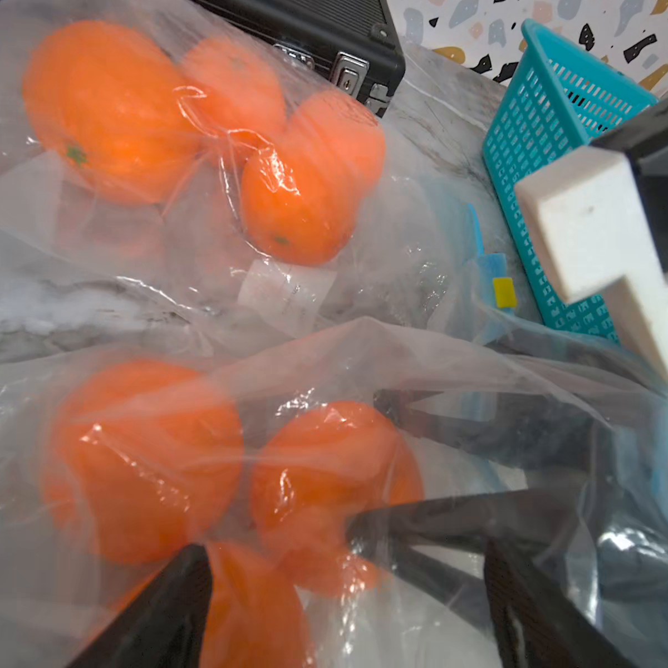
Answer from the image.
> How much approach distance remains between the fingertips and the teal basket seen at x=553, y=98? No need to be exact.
Roughly 31 centimetres
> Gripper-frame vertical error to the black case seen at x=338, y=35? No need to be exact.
Up by 16 centimetres
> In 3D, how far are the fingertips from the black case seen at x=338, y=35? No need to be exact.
Roughly 33 centimetres
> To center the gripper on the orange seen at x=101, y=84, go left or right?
Left
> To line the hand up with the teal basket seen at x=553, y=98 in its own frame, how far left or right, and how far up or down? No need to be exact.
Right by 17 centimetres and up by 12 centimetres
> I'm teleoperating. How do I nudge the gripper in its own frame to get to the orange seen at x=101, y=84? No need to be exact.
Left by 10 centimetres, up by 11 centimetres and forward by 12 centimetres
